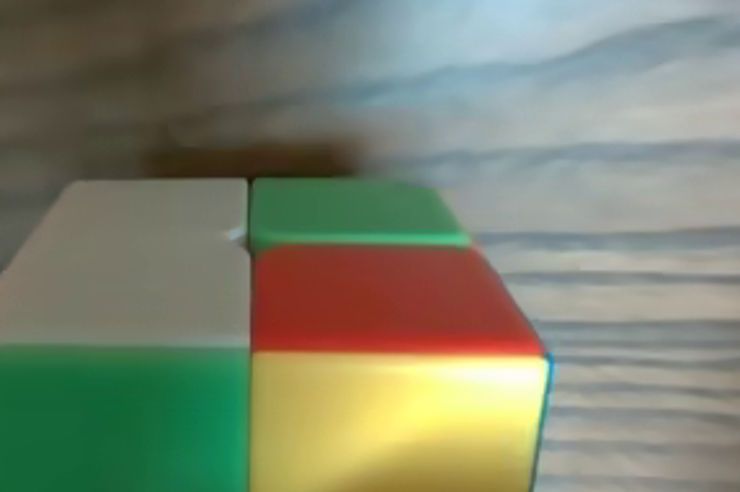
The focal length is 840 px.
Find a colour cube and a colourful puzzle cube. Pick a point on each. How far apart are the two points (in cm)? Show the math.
Colour cube: at (269, 416), depth: about 6.7 cm
Colourful puzzle cube: at (400, 359), depth: about 6.6 cm
Offset across the image: about 1.1 cm
Depth offset = 6.7 - 6.6 = 0.1 cm
Straight-line distance = sqrt(offset across the image^2 + depth offset^2) = sqrt(1.1^2 + 0.1^2) = 1.1 cm
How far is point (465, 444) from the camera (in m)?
0.07
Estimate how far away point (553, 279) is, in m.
0.14
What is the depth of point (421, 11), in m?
0.13
